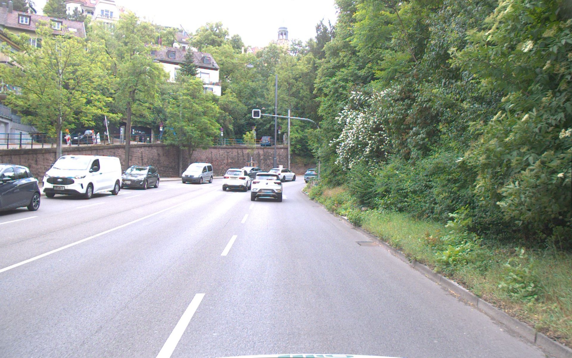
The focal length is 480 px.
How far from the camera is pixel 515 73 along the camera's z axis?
6.00 metres

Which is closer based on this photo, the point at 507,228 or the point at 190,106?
the point at 507,228

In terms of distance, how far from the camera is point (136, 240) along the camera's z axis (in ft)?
36.5

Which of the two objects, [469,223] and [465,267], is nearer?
[465,267]

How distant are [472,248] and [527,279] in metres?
1.36

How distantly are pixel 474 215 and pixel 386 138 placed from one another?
997 cm

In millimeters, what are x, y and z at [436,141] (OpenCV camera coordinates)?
(4087, -912, 13478)

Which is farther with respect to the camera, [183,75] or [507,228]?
[183,75]

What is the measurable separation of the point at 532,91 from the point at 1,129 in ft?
154

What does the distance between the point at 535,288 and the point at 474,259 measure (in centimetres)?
186

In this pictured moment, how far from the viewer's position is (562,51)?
214 inches

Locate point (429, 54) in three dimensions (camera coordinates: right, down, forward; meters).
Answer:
(3.24, -2.71, 11.24)

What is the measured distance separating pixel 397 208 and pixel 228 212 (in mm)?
7441

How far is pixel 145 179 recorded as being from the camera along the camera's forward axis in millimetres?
31988

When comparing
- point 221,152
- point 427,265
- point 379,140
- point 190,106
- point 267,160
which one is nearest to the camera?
point 427,265

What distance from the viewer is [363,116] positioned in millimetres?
19202

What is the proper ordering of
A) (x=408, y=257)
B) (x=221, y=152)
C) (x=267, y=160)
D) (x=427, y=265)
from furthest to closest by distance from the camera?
(x=267, y=160)
(x=221, y=152)
(x=408, y=257)
(x=427, y=265)

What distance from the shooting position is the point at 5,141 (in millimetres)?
43673

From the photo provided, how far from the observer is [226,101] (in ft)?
252

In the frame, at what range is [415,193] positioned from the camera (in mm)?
12701

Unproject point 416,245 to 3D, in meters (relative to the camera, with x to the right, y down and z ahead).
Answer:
(2.43, 1.26, 9.27)

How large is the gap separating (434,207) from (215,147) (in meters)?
52.5

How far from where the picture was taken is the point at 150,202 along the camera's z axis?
74.2ft
